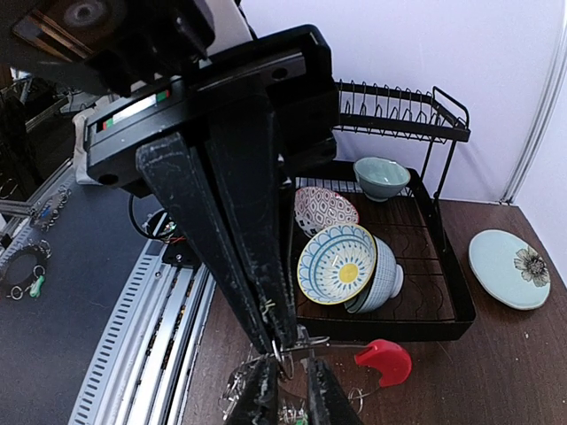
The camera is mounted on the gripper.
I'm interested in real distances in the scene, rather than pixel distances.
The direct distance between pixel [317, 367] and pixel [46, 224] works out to 72 cm.
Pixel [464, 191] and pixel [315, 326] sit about 58 cm from each other.
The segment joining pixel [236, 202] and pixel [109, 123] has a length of 6 cm.
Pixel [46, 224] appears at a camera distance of 53 cm.
